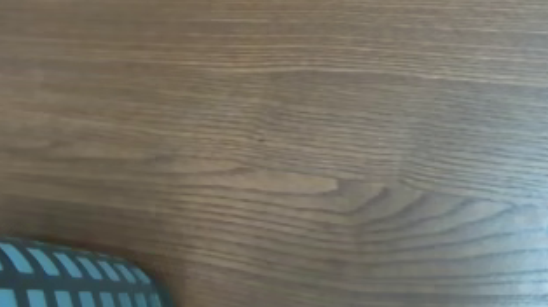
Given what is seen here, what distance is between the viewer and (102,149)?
51.9 cm

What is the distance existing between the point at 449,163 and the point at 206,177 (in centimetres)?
19.8

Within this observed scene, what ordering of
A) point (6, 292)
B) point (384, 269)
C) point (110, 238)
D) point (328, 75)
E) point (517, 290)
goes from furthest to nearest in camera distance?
1. point (110, 238)
2. point (328, 75)
3. point (384, 269)
4. point (517, 290)
5. point (6, 292)

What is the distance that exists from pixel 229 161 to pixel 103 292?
0.530ft

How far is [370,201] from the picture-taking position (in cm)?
43.4

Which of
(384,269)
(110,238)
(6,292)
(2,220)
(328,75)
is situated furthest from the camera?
(2,220)

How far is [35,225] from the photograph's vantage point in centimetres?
52.5

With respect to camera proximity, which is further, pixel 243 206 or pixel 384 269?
pixel 243 206

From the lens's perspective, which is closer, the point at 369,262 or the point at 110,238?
the point at 369,262

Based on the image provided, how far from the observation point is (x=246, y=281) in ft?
1.49

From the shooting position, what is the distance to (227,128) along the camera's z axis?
0.48 metres

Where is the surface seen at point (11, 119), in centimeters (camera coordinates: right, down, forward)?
(-24.5, -3.2, 55.7)

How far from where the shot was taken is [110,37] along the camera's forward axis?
0.54m

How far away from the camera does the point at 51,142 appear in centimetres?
53.8

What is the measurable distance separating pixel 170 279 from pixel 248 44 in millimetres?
208

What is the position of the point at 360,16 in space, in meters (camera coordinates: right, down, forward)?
(0.073, -0.114, 0.466)

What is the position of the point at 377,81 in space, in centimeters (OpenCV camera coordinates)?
(8.4, -5.8, 45.0)

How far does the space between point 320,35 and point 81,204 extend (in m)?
0.26

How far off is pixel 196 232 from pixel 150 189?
2.27 inches

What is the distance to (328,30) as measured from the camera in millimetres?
472

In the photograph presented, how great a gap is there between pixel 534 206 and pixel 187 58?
0.31 metres

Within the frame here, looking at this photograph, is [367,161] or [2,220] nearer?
[367,161]

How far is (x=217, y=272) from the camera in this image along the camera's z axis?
0.46m
